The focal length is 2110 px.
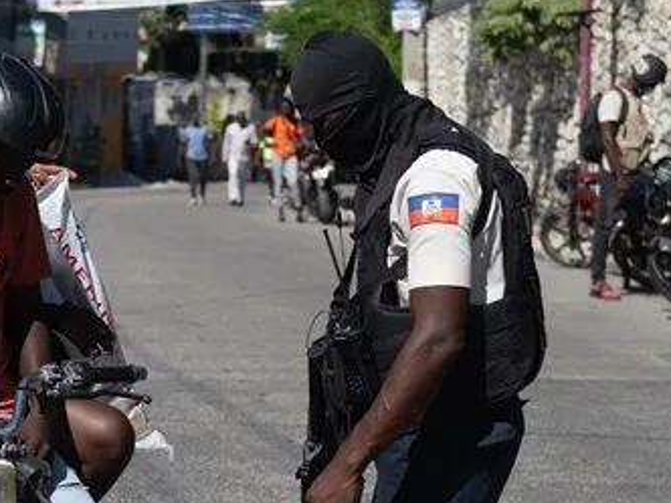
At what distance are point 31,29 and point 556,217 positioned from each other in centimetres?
5511

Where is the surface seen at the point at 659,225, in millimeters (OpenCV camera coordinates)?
(2406, -192, 15769)

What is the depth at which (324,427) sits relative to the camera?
4588 mm

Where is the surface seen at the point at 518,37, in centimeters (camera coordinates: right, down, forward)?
(241, -282, 2816)

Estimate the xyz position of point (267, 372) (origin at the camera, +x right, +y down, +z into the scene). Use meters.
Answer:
(-0.39, 0.71, 12.29)

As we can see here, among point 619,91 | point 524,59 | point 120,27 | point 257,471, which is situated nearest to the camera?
point 257,471

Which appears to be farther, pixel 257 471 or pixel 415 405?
pixel 257 471

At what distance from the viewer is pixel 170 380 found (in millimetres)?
11857

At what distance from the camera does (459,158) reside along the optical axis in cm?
418

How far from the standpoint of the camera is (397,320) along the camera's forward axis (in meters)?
4.24

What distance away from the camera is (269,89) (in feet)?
256

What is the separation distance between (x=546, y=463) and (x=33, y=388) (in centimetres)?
545

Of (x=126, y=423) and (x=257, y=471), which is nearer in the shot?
(x=126, y=423)

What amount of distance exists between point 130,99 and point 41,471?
73.3 meters

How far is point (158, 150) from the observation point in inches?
3027

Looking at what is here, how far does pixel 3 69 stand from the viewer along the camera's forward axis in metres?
4.27

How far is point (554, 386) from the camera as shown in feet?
38.4

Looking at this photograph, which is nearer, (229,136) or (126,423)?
(126,423)

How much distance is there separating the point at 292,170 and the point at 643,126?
15959mm

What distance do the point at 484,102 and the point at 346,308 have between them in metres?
29.3

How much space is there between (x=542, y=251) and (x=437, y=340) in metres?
18.2

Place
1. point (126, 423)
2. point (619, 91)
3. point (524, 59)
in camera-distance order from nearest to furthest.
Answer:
point (126, 423)
point (619, 91)
point (524, 59)

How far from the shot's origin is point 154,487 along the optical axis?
8.72 meters
